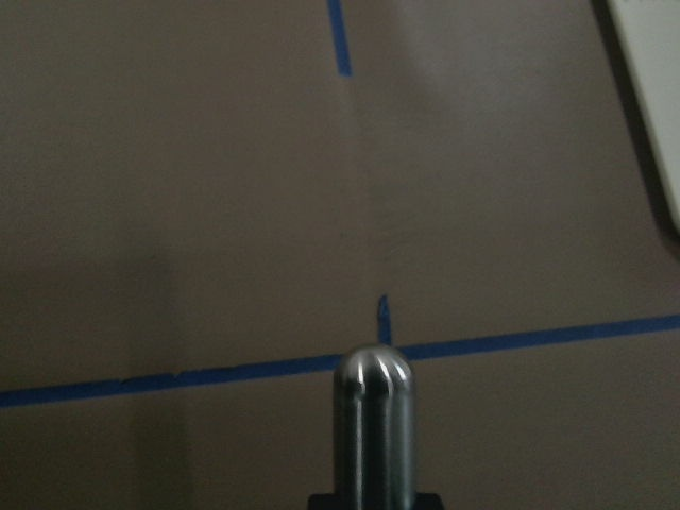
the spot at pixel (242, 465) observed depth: 29.8 cm
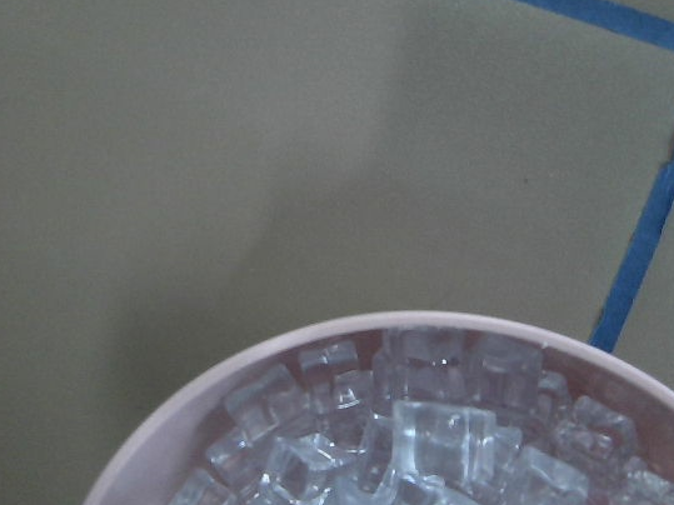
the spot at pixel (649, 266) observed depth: 22.9 cm
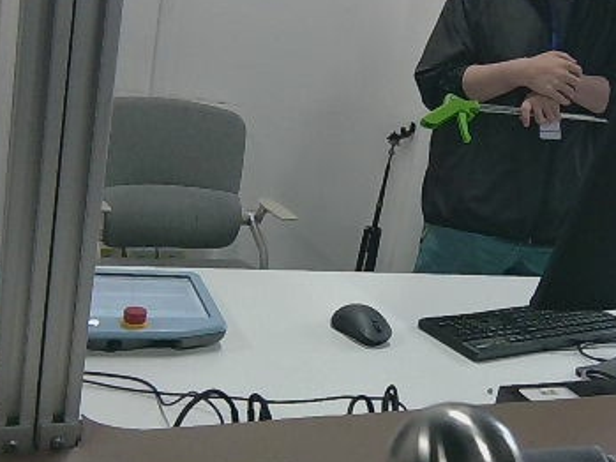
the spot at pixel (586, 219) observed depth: 103.4 cm
